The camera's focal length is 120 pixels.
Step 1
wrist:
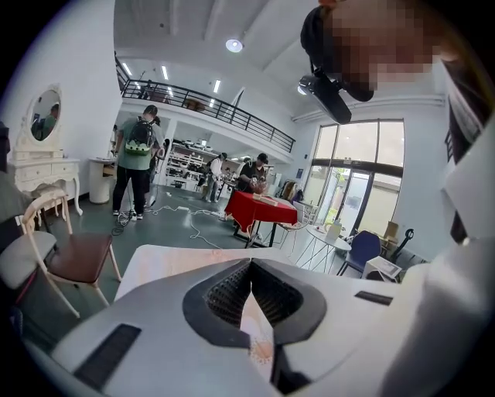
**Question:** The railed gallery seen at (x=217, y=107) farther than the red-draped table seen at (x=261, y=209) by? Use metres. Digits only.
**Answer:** 1.94

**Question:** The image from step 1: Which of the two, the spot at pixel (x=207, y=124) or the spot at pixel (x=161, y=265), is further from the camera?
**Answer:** spot at pixel (x=207, y=124)

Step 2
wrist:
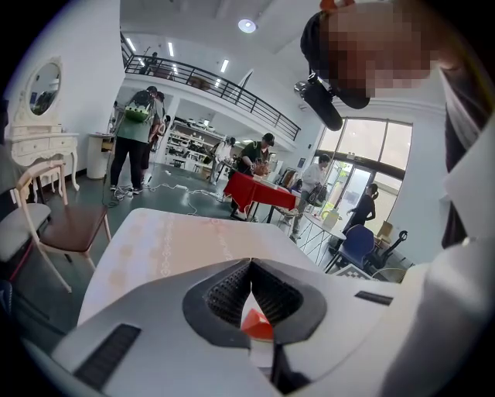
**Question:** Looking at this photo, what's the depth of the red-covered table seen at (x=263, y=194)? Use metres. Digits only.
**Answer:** 1.23

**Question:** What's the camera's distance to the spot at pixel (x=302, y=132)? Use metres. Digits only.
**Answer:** 3.92

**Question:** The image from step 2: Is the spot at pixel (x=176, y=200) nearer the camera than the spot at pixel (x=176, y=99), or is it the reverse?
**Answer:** spot at pixel (x=176, y=200)

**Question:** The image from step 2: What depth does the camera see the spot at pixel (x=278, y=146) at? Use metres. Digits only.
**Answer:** 4.17

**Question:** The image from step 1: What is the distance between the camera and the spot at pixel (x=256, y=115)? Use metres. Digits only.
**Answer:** 3.61

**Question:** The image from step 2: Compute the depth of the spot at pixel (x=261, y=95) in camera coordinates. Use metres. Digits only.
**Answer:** 3.15

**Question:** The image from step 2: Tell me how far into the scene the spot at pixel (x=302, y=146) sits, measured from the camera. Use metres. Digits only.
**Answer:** 3.88

